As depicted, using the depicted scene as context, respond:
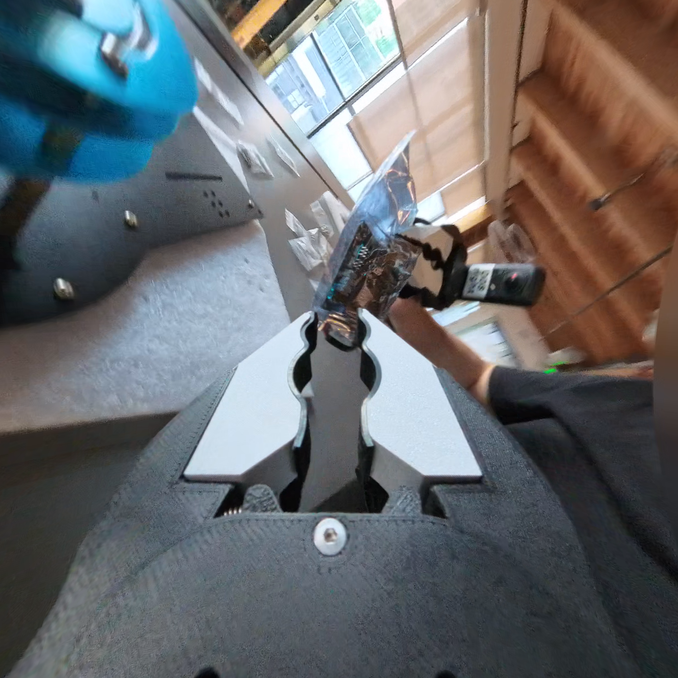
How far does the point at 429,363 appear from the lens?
97mm

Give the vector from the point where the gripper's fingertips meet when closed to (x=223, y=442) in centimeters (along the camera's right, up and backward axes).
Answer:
(-2.8, -4.0, 8.1)

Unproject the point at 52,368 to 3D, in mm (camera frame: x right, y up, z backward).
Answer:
(-95, -10, -94)

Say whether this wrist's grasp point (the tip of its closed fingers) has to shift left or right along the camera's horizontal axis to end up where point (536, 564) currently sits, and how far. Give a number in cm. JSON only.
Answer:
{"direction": "right", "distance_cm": 3.5}

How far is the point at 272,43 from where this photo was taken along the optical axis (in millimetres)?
2754

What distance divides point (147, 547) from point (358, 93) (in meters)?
4.596

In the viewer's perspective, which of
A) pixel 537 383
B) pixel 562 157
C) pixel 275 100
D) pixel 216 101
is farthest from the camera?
pixel 562 157

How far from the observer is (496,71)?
3497 millimetres

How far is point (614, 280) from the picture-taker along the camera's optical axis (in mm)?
4019

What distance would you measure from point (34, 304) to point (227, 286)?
0.104 m

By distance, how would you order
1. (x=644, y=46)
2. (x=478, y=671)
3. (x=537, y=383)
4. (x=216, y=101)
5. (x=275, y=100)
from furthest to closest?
(x=644, y=46) > (x=275, y=100) > (x=537, y=383) > (x=216, y=101) > (x=478, y=671)

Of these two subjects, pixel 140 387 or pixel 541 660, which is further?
pixel 140 387

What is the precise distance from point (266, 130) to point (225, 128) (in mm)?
158

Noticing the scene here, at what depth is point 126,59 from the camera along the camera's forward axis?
0.071 m

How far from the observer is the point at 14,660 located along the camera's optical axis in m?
0.068

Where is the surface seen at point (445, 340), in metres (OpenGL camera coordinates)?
(0.163, -0.003, -0.436)

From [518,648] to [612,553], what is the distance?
24.2cm

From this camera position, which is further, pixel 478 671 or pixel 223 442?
pixel 223 442

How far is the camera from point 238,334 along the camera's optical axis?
0.180 metres

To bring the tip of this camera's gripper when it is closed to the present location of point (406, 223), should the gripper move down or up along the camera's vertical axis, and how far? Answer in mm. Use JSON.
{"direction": "up", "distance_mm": 65}

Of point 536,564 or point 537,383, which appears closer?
point 536,564

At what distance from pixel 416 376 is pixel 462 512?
4.1 cm

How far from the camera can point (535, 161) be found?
4.624m

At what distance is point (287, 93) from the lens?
3.318 m

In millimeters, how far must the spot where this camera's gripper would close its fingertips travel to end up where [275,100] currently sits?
692

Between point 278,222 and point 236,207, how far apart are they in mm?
99

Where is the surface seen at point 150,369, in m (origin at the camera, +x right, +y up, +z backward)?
(-0.081, -0.013, -0.122)
